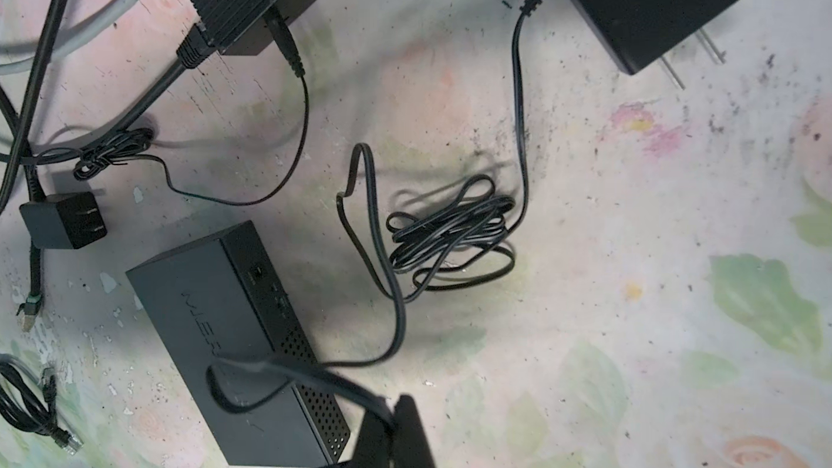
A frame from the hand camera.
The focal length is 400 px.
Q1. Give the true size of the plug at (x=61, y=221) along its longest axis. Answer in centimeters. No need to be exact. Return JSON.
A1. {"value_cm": 5}

